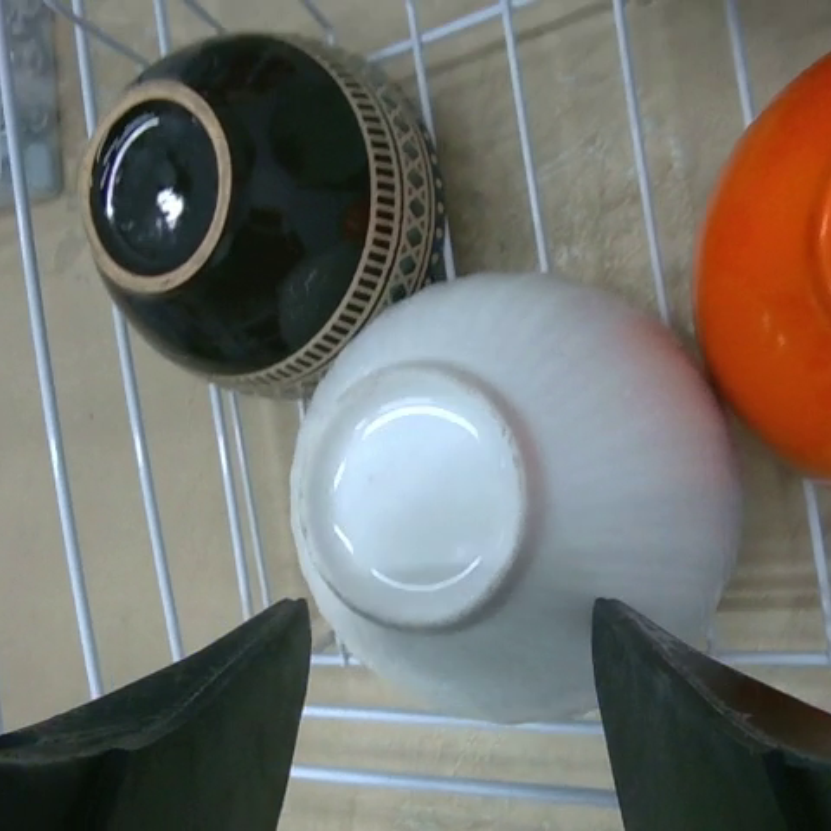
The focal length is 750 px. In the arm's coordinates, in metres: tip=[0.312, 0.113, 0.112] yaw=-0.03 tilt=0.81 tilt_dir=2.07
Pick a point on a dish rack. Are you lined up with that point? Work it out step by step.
Dish rack: at (823, 639)
Where the gripper would land if it went straight down: (453, 605)
Error right in the image ≈ 0.066 m
Error up in the image ≈ -0.028 m
Image right, in the arm's axes = (cos(yaw), sin(yaw)) = (cos(-0.03), sin(-0.03)) = (1.000, -0.030)
Image up, in the arm's axes = (-sin(yaw), cos(yaw)) = (0.030, 1.000)
Move = error right * image right + error up * image up = 0.066 * (1.000, -0.030) + (-0.028) * (0.030, 1.000) = (0.065, -0.030) m
Goal = tip + move = (0.312, 0.113) + (0.065, -0.030) = (0.377, 0.083) m
Length of the move = sqrt(0.065^2 + (-0.030)^2) = 0.072 m
Lined up (within 0.02 m)? 0.072 >= 0.02, so no
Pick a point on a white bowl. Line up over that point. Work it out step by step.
White bowl: at (516, 483)
Where the gripper would land if it went straight down: (453, 605)
Error right in the image ≈ 0.011 m
Error up in the image ≈ 0.024 m
Image right, in the arm's axes = (cos(yaw), sin(yaw)) = (cos(-0.03), sin(-0.03)) = (1.000, -0.030)
Image up, in the arm's axes = (-sin(yaw), cos(yaw)) = (0.030, 1.000)
Move = error right * image right + error up * image up = 0.011 * (1.000, -0.030) + 0.024 * (0.030, 1.000) = (0.012, 0.024) m
Goal = tip + move = (0.312, 0.113) + (0.012, 0.024) = (0.324, 0.137) m
Length of the move = sqrt(0.012^2 + 0.024^2) = 0.027 m
Lined up before the move (within 0.02 m)? 0.027 >= 0.02, so no
